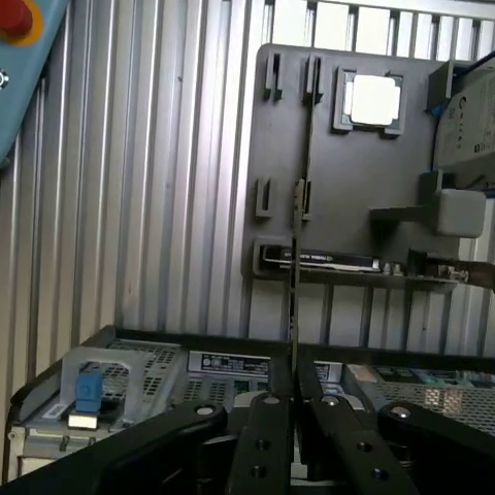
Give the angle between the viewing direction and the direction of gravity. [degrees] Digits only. 3
